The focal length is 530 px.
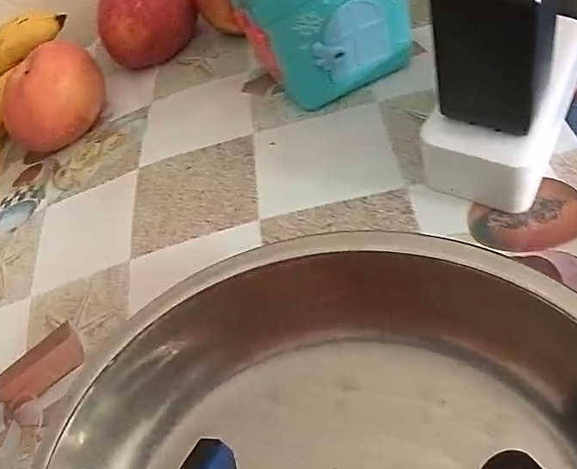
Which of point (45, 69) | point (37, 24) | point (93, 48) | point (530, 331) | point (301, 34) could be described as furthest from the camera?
point (93, 48)

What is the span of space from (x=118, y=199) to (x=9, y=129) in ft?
0.365

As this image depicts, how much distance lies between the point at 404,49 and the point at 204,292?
0.168m

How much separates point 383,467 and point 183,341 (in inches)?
3.32

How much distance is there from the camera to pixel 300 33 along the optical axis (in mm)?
231

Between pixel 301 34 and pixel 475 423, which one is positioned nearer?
pixel 475 423

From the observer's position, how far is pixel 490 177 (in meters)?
0.195

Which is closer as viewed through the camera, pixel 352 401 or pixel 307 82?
pixel 352 401

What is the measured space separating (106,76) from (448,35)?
283mm

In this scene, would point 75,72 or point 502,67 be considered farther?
point 75,72

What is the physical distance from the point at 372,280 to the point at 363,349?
2.7 centimetres

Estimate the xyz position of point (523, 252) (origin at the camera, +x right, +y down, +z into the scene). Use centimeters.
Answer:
(9.2, 0.6, 19.2)

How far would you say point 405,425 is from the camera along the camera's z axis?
0.167m

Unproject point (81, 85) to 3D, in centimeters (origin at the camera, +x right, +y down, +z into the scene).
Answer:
(-13.2, -9.4, 30.3)

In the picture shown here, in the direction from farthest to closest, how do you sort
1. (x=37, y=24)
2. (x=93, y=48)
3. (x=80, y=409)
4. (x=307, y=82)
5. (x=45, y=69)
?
1. (x=93, y=48)
2. (x=37, y=24)
3. (x=45, y=69)
4. (x=307, y=82)
5. (x=80, y=409)

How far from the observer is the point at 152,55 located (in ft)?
1.111

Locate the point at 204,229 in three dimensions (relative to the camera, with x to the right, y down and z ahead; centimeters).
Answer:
(-3.9, -0.3, 24.3)

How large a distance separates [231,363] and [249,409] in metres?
0.018

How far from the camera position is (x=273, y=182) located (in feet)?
0.818

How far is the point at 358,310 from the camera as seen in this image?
184 mm

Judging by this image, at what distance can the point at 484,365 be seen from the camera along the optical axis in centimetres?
16.5

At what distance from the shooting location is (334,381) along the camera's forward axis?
0.598ft

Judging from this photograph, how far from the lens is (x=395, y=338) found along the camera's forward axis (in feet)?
0.593
